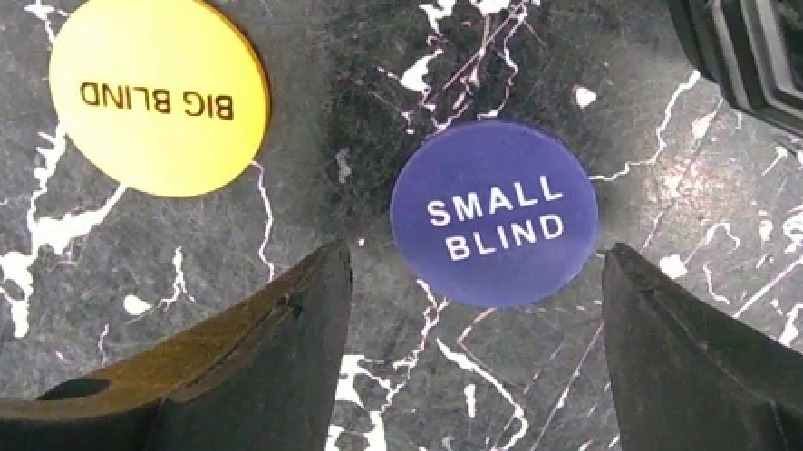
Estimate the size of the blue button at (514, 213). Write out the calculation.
Actual span ~ 4.7 cm
Endpoints: (392, 213), (597, 213)
Span in the image = 597 - 392 = 205 px
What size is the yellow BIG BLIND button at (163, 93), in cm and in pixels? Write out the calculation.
Actual span ~ 4.8 cm
Endpoints: (64, 27), (254, 153)
Span in the image = sqrt((254 - 64)**2 + (153 - 27)**2) = 228 px
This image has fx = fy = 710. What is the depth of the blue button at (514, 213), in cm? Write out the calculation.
Depth = focal length * actual span / span in the image = 710 * 4.7 / 205 = 16.3 cm
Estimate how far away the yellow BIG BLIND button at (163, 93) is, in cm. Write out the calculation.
Depth = focal length * actual span / span in the image = 710 * 4.8 / 228 = 14.9 cm
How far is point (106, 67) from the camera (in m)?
0.154
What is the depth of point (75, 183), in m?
0.169
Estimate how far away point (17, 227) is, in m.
0.175
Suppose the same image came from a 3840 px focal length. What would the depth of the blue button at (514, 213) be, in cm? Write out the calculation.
Depth = focal length * actual span / span in the image = 3840 * 4.7 / 205 = 88.0 cm
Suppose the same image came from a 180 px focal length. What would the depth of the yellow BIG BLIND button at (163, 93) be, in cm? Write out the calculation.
Depth = focal length * actual span / span in the image = 180 * 4.8 / 228 = 3.8 cm
